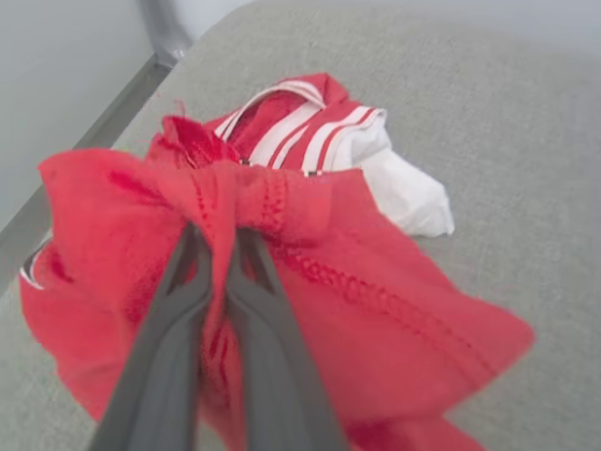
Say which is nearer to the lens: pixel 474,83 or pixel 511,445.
Pixel 511,445
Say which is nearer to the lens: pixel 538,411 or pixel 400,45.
Pixel 538,411
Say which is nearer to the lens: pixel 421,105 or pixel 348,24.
Pixel 421,105
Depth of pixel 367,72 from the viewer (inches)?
Approx. 12.5 in
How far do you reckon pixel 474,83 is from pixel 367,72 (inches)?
Approx. 2.9 in
